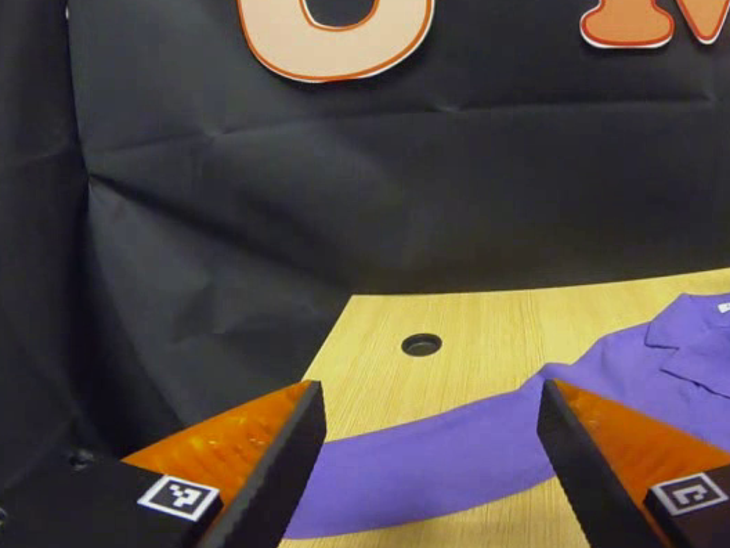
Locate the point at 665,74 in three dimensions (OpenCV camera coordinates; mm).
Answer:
(384, -279, 414)

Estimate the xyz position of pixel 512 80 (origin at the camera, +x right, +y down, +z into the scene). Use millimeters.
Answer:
(183, -272, 482)

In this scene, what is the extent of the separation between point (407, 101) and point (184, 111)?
13.40 inches

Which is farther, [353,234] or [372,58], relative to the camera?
[353,234]

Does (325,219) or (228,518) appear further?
(325,219)

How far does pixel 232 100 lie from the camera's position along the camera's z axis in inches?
22.62

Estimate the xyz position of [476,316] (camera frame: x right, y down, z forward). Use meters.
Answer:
(0.170, 0.078, 0.671)

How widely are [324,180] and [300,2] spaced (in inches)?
11.47

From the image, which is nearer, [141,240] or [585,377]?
[585,377]

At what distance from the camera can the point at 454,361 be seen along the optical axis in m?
0.585

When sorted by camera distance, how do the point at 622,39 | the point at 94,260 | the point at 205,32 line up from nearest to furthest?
the point at 622,39 → the point at 205,32 → the point at 94,260

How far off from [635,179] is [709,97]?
0.583ft

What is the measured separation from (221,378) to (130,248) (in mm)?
328

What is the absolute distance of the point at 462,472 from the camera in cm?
39.6

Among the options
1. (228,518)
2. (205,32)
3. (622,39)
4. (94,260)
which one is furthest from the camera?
(94,260)

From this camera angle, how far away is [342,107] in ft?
1.824

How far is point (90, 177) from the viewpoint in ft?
2.109

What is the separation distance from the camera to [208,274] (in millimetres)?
772

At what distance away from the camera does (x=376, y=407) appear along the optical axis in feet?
1.721

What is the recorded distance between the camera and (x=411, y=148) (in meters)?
0.577

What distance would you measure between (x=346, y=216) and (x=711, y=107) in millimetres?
571

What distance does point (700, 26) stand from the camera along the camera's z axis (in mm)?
350

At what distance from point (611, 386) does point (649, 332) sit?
13.1 cm
